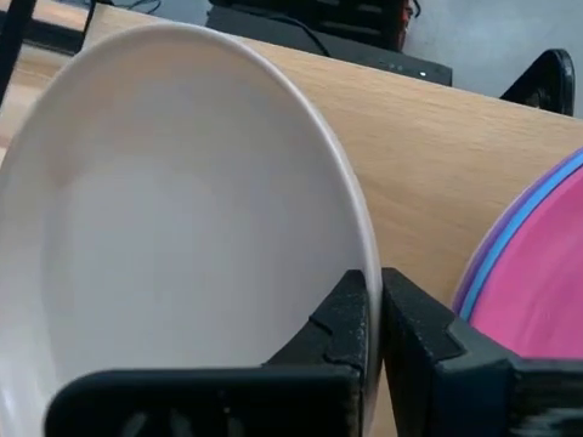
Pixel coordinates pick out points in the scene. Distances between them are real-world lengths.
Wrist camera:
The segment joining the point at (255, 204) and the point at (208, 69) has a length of 4 cm.
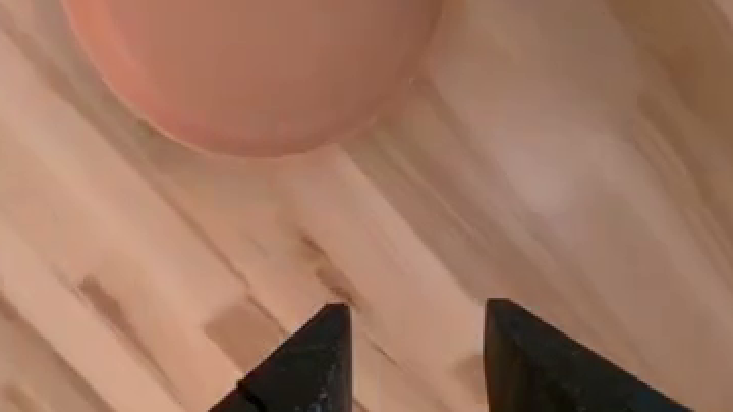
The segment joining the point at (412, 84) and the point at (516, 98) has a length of 5 cm.
